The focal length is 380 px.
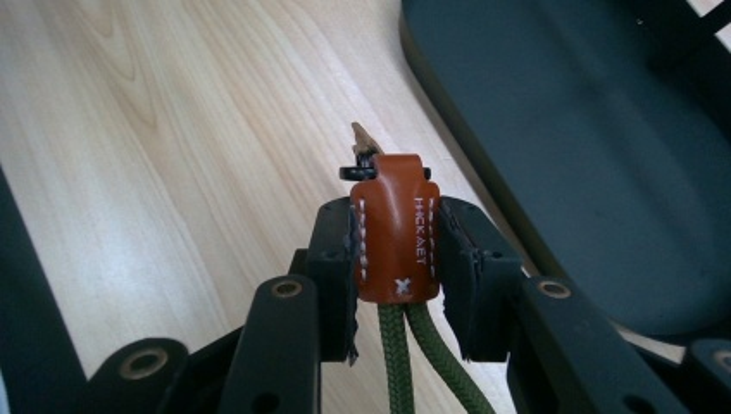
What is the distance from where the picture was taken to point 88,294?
0.748 ft

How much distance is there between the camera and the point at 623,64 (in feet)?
0.809

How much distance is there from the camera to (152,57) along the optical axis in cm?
25.8

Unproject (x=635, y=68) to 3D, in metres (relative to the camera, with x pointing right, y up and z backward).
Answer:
(0.179, 0.091, -0.246)

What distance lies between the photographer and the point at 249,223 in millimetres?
234

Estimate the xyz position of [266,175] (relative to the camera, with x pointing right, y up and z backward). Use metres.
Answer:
(-0.063, 0.020, -0.239)

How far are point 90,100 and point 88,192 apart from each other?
6.4 centimetres

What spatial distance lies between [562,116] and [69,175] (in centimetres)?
32.3

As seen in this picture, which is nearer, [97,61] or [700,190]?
[700,190]

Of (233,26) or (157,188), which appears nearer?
(157,188)

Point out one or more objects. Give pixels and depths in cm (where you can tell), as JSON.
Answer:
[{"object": "tray", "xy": [588, 145], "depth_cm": 23.7}, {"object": "green cord", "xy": [406, 357]}, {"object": "brown leather keychain tag", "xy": [393, 233], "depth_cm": 9.3}]

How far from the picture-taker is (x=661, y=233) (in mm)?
225

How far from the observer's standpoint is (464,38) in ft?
0.834

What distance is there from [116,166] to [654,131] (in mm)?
348

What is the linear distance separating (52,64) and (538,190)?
0.338 meters

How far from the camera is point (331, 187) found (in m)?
0.237

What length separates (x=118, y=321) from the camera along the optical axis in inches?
8.84
